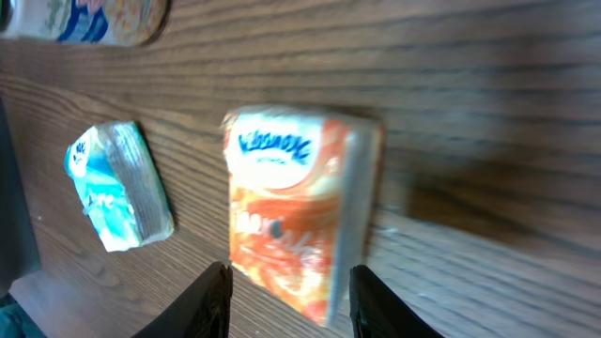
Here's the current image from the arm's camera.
If the robot turned its wrist camera as little as possible so that the jar at (122, 23) ended up dead centre, would it turn left or right? left
If the gripper must move toward the jar at (122, 23), should it shift left or right in the camera image? left
